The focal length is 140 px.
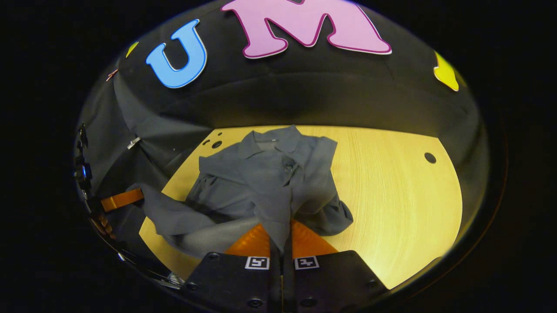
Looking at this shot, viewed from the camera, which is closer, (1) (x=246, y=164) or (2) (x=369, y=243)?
(2) (x=369, y=243)

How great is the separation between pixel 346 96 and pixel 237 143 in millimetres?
414

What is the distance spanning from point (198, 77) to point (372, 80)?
521 mm

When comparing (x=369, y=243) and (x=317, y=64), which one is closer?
(x=369, y=243)

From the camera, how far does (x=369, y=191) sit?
26.8 cm

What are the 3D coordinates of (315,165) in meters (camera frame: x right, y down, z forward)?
(0.085, 0.015, 0.323)

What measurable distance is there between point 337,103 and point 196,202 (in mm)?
512

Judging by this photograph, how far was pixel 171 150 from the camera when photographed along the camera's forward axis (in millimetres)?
683

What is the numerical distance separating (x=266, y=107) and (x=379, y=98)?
1.230 feet

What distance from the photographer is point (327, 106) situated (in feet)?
1.28

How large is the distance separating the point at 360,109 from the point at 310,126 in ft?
0.68

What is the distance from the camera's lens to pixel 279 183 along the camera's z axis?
32.1 cm

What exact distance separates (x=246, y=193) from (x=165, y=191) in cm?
38.7

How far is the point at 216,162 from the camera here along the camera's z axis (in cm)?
41.3

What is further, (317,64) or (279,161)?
(279,161)

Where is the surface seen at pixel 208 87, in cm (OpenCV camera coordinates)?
(-24.6, -28.6, 38.0)

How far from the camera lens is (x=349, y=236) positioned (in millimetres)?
210

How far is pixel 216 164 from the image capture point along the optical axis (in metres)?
0.40

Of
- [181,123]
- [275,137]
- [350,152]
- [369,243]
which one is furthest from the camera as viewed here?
[181,123]

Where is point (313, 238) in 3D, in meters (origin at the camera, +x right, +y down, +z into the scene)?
(0.027, 0.071, 0.092)

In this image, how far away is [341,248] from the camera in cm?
19.5

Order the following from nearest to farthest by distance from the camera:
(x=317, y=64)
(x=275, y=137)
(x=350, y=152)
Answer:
(x=317, y=64)
(x=350, y=152)
(x=275, y=137)

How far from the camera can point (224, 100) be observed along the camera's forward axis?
1.453 feet
